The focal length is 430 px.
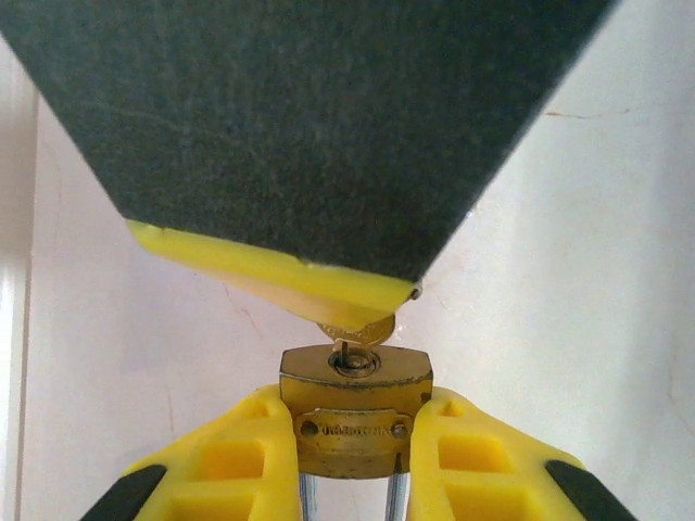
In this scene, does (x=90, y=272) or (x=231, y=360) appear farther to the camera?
(x=90, y=272)

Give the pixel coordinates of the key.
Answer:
[373,331]

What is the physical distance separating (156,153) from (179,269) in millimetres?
268

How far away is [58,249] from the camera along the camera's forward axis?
16.39 inches

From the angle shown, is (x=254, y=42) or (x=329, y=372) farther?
(x=329, y=372)

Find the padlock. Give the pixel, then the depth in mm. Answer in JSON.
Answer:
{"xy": [356, 411], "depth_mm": 79}

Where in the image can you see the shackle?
(308,494)

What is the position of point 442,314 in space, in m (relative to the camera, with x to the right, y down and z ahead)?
(0.040, 0.023, 0.180)

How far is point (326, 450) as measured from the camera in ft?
0.23

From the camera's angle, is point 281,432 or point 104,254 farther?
point 104,254

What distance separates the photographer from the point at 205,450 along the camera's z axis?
68mm

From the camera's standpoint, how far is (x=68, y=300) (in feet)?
1.32

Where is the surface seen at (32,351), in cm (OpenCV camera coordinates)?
(-34.6, 10.0, 46.2)

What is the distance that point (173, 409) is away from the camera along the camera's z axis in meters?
0.30

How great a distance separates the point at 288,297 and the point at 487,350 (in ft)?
0.44

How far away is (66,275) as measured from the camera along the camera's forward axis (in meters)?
0.41

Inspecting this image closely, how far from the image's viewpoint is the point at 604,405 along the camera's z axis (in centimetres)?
14.5

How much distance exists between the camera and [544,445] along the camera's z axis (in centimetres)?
6.8

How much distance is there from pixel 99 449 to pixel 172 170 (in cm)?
42.1

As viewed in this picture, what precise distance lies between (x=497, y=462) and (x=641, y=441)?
10.9 centimetres
